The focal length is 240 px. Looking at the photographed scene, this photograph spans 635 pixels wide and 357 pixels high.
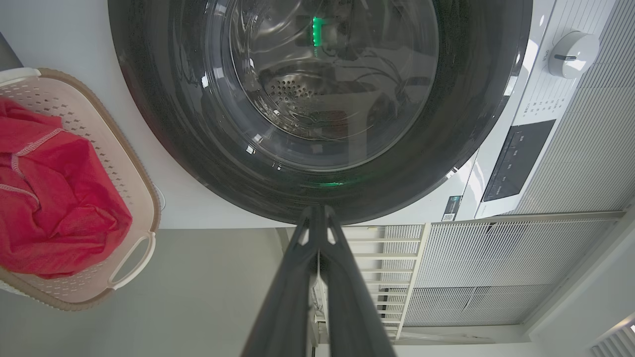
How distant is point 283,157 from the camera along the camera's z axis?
0.40 meters

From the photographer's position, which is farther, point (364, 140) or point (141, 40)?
point (364, 140)

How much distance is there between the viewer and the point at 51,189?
29.1 centimetres

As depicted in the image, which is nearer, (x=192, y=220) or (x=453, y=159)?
(x=453, y=159)

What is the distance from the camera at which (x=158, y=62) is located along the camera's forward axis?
28.5 cm

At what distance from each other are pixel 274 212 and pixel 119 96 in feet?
0.93

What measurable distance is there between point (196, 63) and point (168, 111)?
0.07 meters

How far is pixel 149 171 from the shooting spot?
16.14 inches

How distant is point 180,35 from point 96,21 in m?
0.12

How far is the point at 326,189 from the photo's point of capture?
15.53 inches

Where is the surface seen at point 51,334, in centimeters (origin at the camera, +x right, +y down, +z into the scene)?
(-44.1, 26.4, 37.3)

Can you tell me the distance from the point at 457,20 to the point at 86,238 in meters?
0.52

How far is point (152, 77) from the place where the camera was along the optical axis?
0.29 metres

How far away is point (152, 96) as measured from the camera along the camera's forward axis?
30.4 centimetres

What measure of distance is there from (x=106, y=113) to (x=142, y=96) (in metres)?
0.10

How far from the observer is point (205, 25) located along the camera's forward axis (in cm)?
29.2

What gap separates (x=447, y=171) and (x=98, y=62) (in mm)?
507

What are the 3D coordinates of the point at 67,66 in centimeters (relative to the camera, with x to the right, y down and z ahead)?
(-34.4, -15.1, 31.5)

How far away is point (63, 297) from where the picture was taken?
30.0cm

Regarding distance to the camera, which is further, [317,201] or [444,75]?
[317,201]

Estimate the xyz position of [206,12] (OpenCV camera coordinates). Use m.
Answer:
(-0.134, -0.198, 0.286)
